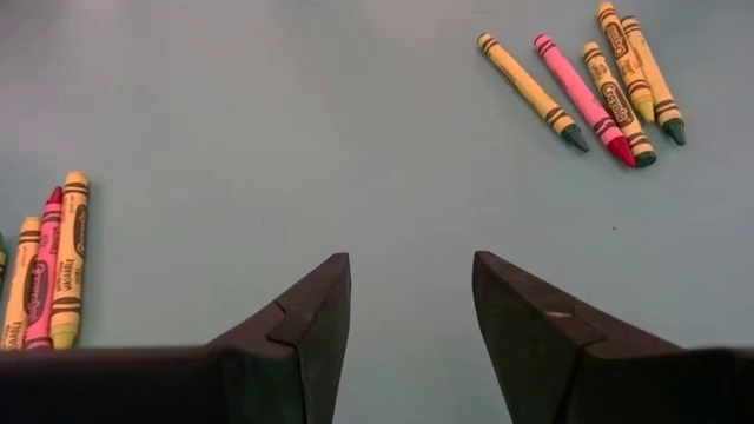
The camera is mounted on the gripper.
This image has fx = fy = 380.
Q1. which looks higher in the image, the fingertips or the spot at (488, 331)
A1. In the image, the fingertips appear higher than the spot at (488, 331).

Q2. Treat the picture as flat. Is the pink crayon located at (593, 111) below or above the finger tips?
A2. The pink crayon located at (593, 111) appears above the finger tips in the picture.

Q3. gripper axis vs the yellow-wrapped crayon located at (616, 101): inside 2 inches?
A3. Nope.

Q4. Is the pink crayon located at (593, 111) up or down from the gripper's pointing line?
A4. In the gripper's own frame, the vertical direction toward the pink crayon located at (593, 111) is up.

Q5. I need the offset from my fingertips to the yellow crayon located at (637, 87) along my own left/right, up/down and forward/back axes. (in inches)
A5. 4.6 inches right, 1.8 inches up and 3.9 inches forward, relative to the hand.

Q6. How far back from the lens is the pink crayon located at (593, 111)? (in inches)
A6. Roughly 7.1 inches from the viewpoint.

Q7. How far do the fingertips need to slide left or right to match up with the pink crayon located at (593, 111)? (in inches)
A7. 3.6 inches right, more or less.

